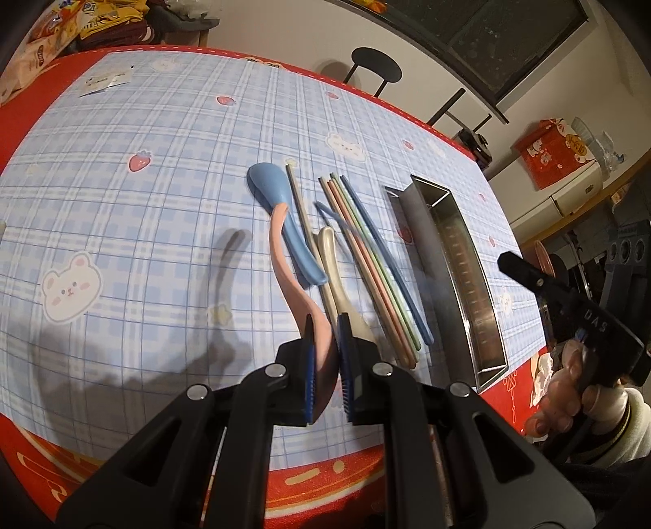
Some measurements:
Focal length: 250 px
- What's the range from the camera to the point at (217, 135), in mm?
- 246 millimetres
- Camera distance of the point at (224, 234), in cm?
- 20.3 centimetres
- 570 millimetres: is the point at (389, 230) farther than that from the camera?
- nope
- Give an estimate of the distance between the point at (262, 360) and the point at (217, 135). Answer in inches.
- 9.6 inches
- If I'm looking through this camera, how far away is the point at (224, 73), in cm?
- 30.8 centimetres
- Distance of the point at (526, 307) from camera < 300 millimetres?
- nope
